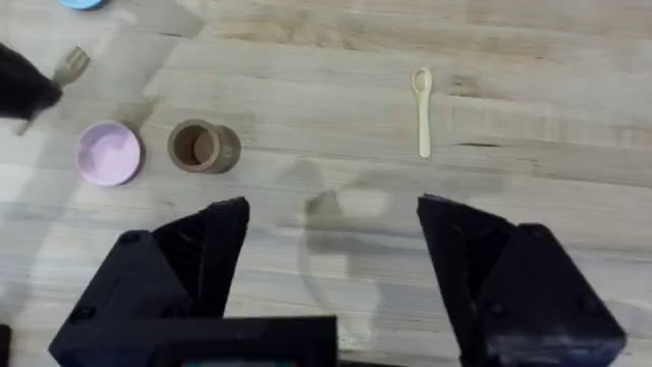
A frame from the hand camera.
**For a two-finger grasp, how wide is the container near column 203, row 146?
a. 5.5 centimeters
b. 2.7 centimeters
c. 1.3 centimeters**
a.

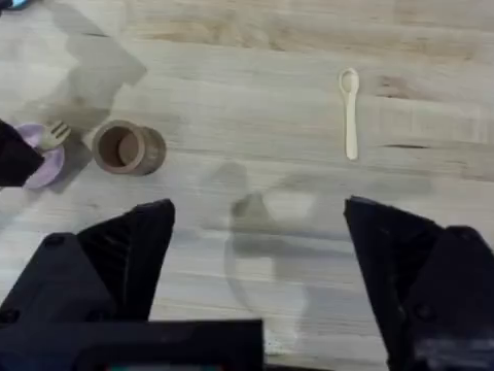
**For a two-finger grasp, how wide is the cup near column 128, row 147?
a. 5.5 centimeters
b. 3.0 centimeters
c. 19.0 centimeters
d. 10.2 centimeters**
a.

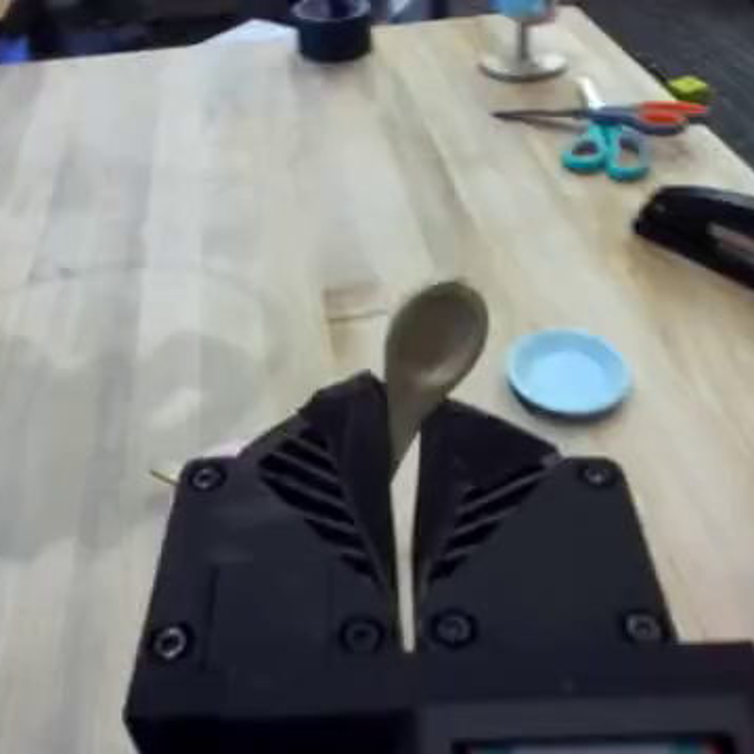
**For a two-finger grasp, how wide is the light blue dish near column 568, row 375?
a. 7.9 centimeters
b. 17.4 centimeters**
a.

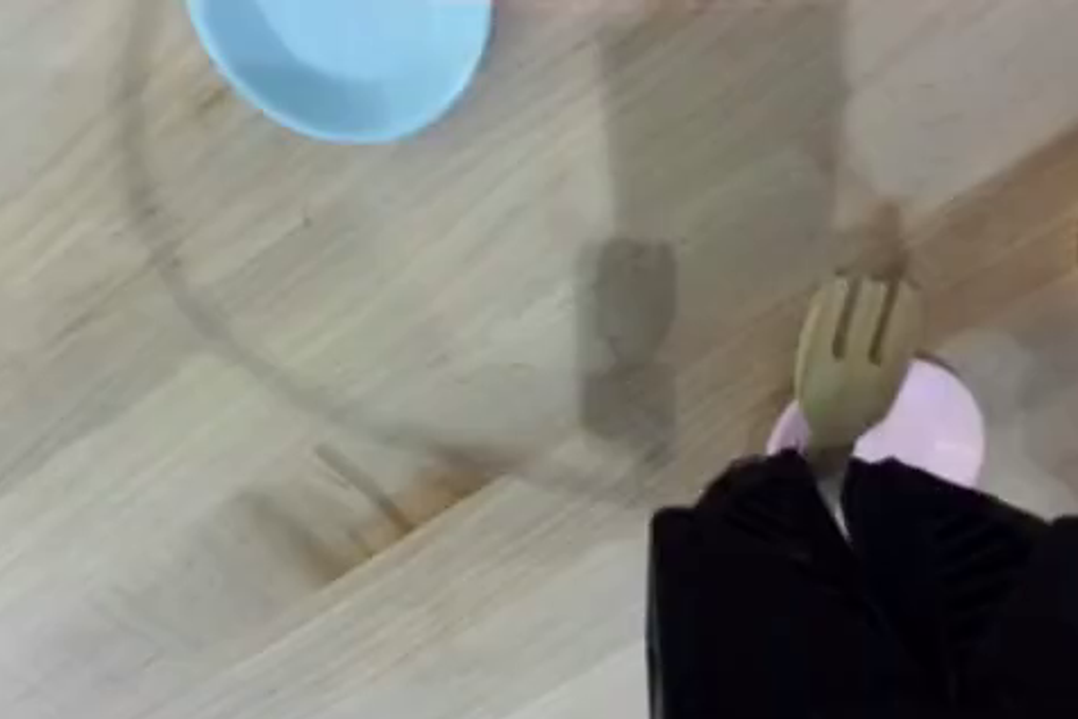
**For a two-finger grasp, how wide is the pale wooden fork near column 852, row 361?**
2.5 centimeters

